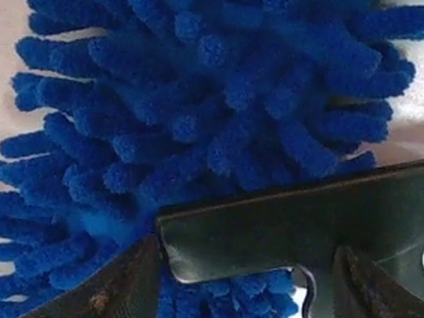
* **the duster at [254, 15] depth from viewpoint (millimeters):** 132
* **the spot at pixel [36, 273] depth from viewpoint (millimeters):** 161
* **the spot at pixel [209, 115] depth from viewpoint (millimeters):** 136
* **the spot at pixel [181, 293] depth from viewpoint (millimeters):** 157
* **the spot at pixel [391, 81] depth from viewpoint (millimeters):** 136
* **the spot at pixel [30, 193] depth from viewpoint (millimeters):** 148
